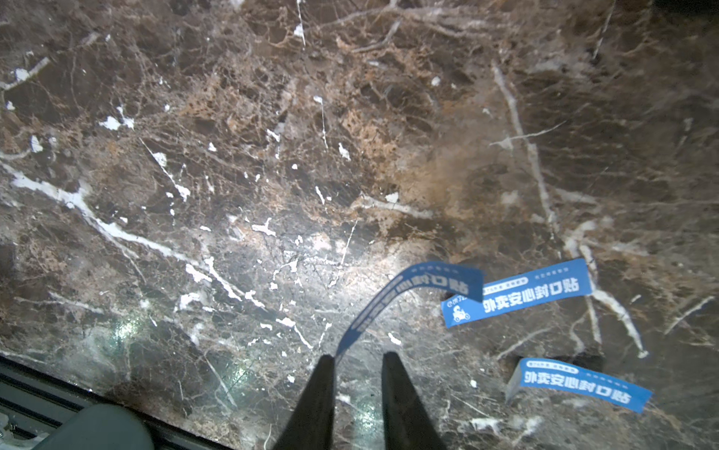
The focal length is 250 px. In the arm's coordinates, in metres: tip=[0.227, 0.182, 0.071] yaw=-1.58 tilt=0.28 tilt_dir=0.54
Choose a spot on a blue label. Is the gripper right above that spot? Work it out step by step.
Blue label: at (552, 283)
Going straight down, the gripper lands at: (374, 287)
Gap right in the image ≈ 0.099 m
Gap up in the image ≈ 0.009 m
Image right, in the arm's axes = (cos(yaw), sin(yaw)) = (cos(-1.58), sin(-1.58)) = (-0.009, -1.000)
Image up, in the arm's axes = (-sin(yaw), cos(yaw)) = (1.000, -0.009)
Move = gap right × image right + gap up × image up = 0.099 × (-0.009, -1.000) + 0.009 × (1.000, -0.009) = (0.008, -0.099) m
New position = tip + move = (0.227, 0.182) + (0.008, -0.099) = (0.235, 0.083) m
Distance to move = √(0.008² + (-0.099)²) = 0.099 m
Lined up (within 0.02 m)? 0.099 ≥ 0.02, so no
